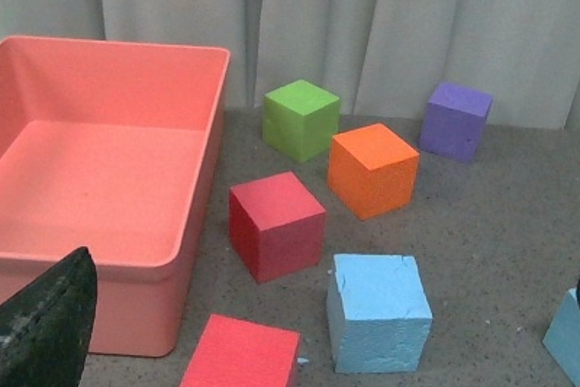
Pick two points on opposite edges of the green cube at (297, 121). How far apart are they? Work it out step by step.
Real size ≈ 8.2 cm
Edge pixels: (283, 150), (315, 86)
Size in the image = √((315 - 283)² + (150 - 86)²) = 72 px
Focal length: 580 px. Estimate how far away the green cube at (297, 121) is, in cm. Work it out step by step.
Depth = focal length × real size / size in the image = 580 × 8.2 / 72 = 66.1 cm
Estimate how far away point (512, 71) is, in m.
0.684
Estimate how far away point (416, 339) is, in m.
0.395
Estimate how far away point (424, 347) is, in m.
0.438
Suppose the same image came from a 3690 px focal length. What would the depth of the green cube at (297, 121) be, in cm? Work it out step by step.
Depth = focal length × real size / size in the image = 3690 × 8.2 / 72 = 420.2 cm
